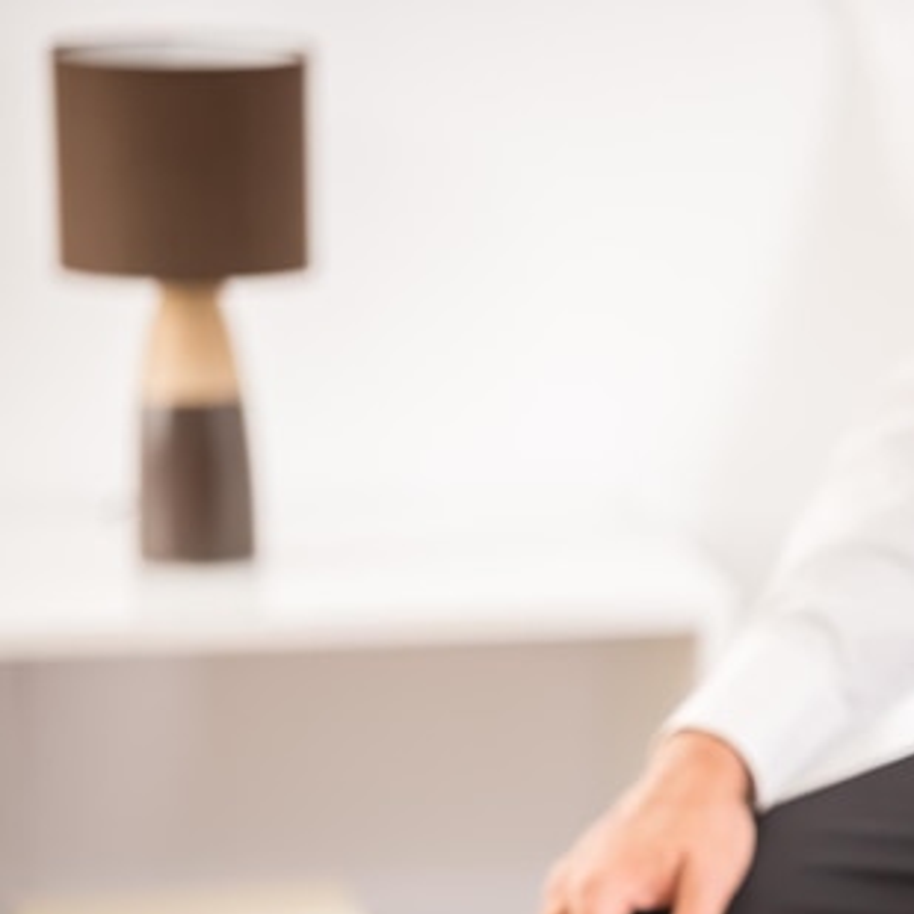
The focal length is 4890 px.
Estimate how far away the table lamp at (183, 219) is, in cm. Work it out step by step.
Opposite edges: (173, 42), (183, 562)
Real span ≈ 38.7 cm
Span in the image = √((183 - 173)² + (562 - 42)²) = 520 px
Depth = focal length · real span / span in the image = 4890 · 38.7 / 520 = 363.9 cm
